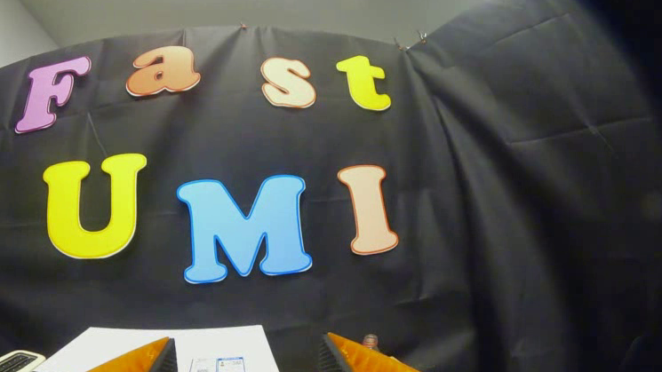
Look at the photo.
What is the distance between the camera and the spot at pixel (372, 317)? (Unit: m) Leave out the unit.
0.77

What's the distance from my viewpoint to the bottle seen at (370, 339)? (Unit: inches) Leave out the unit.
21

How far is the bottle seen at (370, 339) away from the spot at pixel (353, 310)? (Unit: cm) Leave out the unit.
24

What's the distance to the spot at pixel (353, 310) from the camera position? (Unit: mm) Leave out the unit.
761

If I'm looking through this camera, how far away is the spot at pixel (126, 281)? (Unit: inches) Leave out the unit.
21

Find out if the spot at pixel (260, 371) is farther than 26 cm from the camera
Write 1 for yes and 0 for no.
1

